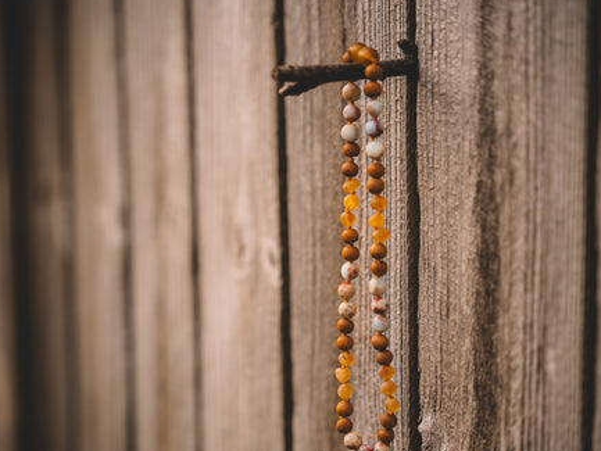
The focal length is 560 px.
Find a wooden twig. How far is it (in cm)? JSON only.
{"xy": [340, 71], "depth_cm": 22.7}
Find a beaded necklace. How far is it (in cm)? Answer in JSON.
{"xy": [376, 256], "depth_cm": 24.2}
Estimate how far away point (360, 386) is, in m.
0.276
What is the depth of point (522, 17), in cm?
22.0
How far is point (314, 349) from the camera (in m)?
0.301
